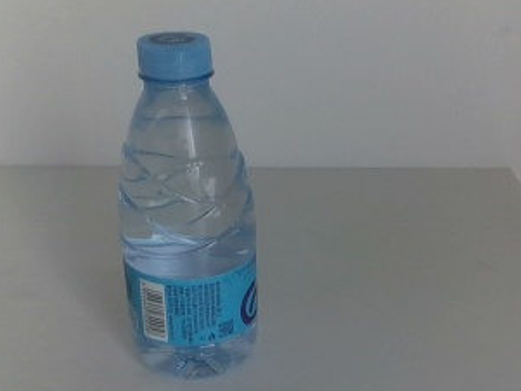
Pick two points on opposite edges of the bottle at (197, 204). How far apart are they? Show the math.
Physical span: about 6.1 cm
Edge pixels: (119, 207), (251, 203)
Apparent span = sqrt((251 - 119)^2 + (207 - 203)^2) = 132 px
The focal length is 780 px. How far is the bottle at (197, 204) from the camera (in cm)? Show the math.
Distance from the camera = focal length * physical span / apparent span = 780 * 6.1 / 132 = 36.0 cm
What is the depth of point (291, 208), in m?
0.598
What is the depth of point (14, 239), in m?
0.541
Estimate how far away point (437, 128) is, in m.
0.662
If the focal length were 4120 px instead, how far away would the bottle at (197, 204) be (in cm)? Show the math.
Distance from the camera = focal length * physical span / apparent span = 4120 * 6.1 / 132 = 190.4 cm
